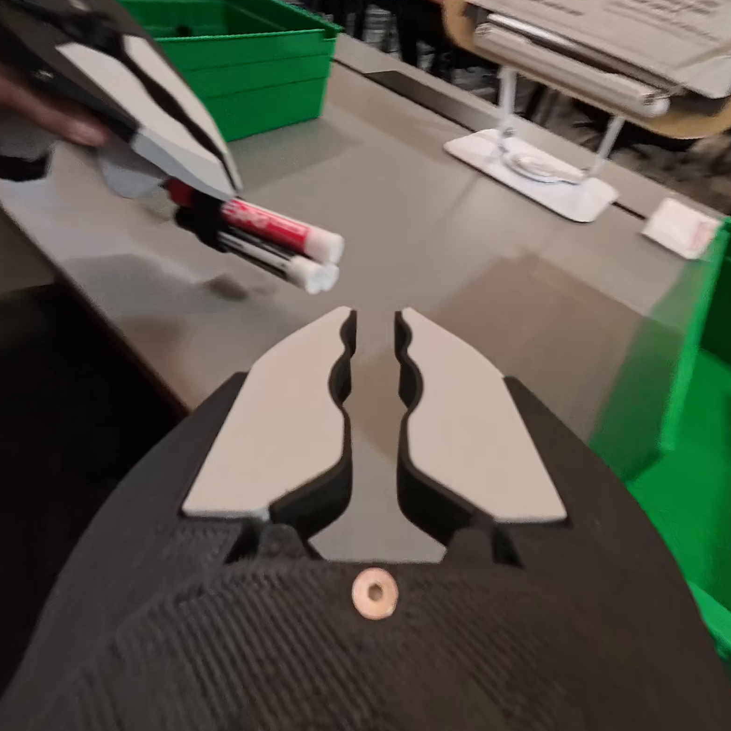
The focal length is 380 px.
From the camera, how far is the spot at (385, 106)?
about 56.6 cm
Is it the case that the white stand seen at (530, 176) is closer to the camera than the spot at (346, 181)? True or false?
false
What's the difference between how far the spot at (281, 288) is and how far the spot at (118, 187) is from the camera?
about 7.5 cm
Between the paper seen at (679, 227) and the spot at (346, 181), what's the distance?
about 46.7 cm
